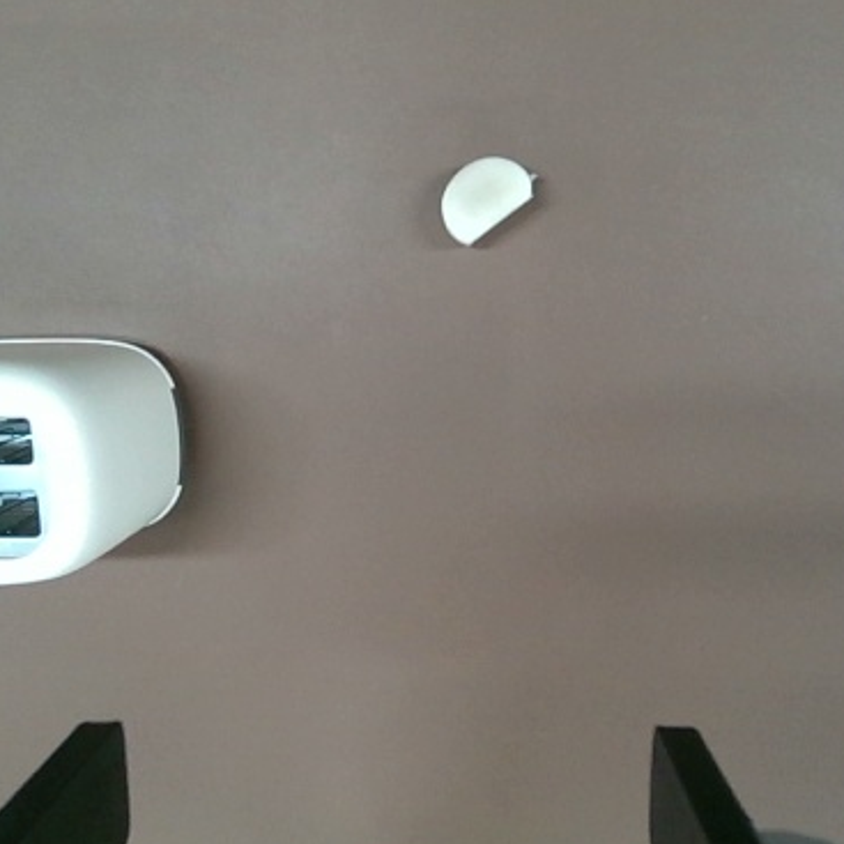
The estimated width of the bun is 45 millimeters.
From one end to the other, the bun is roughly 63 millimeters.
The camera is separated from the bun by 585 millimeters.
